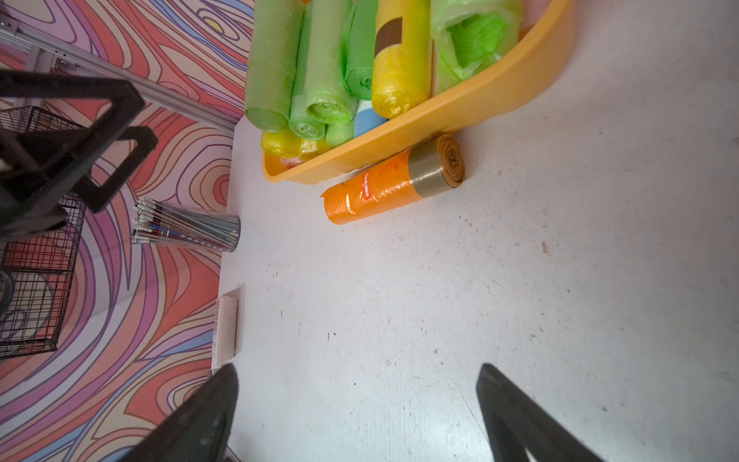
> What's the distance from my viewpoint to the green roll @ (278, 15)?
0.293 m
> the 3d offset from hand to the storage box @ (514, 81) in hand frame
0.094 m right; 0.094 m up; 0.117 m forward
> Find the left/right offset of the green roll @ (278, 15) relative to the tips of the gripper.
0.092 m left
> Looking at the wrist feed, should the fingers be moved up or down to point at the green roll @ (278, 15)?
up
